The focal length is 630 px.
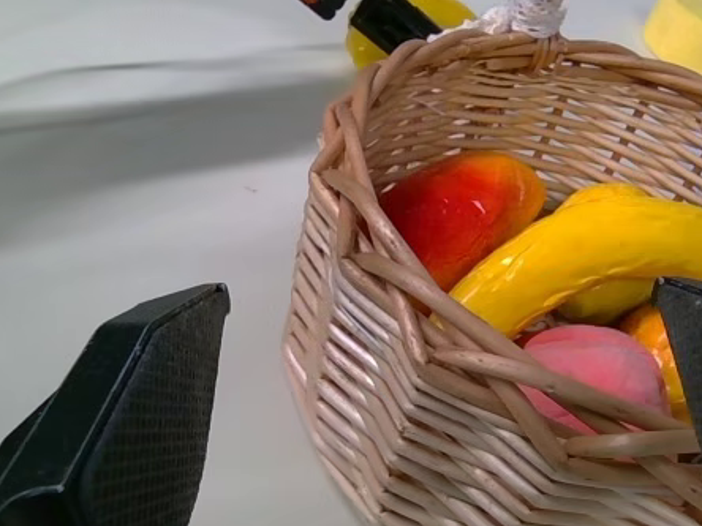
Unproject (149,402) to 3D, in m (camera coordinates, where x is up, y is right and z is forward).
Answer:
(-0.016, -0.022, 0.071)

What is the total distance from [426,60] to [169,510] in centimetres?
18.3

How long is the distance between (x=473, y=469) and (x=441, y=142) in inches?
5.79

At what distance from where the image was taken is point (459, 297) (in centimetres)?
19.2

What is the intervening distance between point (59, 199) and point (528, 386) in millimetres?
227

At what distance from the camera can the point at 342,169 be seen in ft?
0.527

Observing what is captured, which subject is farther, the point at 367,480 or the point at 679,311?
the point at 367,480

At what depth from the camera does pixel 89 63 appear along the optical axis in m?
0.355

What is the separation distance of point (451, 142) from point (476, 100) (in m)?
0.020

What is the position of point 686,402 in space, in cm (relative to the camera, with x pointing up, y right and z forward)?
(-2.1, 5.2, 9.2)

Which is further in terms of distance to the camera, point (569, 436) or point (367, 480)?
point (367, 480)

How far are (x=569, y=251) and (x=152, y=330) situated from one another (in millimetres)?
153

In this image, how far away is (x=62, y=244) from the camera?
0.838ft

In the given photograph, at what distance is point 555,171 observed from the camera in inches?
11.03

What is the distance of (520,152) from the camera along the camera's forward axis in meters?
0.278

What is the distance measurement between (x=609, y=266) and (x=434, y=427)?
95 millimetres

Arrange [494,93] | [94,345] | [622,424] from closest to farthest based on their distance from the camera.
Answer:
1. [94,345]
2. [622,424]
3. [494,93]

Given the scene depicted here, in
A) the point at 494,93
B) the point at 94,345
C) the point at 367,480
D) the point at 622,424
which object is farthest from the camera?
the point at 494,93

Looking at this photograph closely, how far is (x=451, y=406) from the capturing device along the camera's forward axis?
0.133m

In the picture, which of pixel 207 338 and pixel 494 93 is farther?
pixel 494 93

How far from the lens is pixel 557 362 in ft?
0.551

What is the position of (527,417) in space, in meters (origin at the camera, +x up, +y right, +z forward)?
(-0.031, 0.035, 0.121)

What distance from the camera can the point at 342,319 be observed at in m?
0.158
